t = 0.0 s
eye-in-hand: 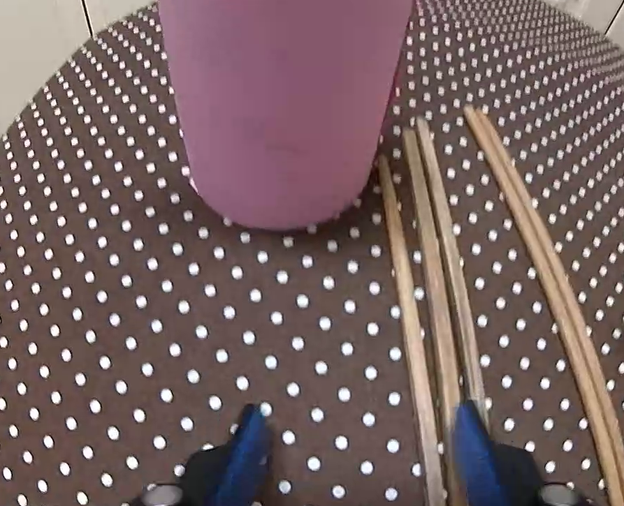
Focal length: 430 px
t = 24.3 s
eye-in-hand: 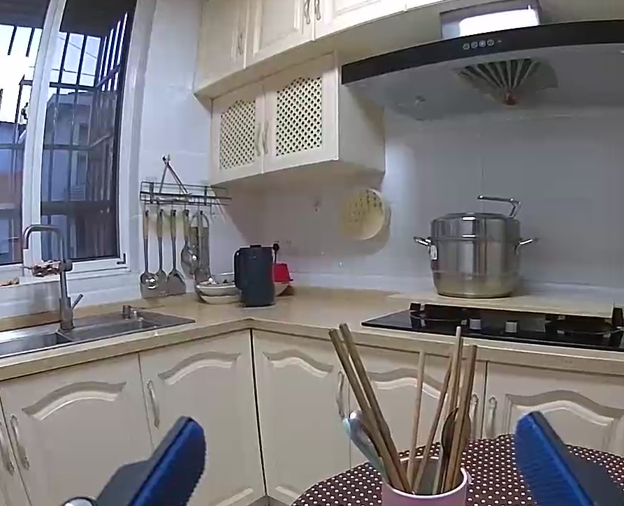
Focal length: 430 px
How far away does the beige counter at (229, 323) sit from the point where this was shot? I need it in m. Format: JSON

{"value_m": 1.383}

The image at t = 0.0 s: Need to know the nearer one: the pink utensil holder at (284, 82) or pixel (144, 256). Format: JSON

{"value": "pink utensil holder at (284, 82)"}

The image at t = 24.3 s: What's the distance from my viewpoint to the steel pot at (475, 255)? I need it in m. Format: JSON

{"value_m": 1.156}

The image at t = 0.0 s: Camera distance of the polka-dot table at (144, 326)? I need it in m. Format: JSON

{"value_m": 0.144}

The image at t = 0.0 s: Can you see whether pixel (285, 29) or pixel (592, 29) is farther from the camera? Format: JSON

{"value": "pixel (592, 29)"}

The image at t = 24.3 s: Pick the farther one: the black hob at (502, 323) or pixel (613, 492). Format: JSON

{"value": "black hob at (502, 323)"}

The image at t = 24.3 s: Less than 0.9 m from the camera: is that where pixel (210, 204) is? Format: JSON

{"value": false}

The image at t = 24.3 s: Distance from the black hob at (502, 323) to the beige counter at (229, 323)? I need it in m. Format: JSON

{"value_m": 0.842}

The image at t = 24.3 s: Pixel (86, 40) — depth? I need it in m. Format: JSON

{"value_m": 1.576}

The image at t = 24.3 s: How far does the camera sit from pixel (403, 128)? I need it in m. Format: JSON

{"value_m": 1.701}

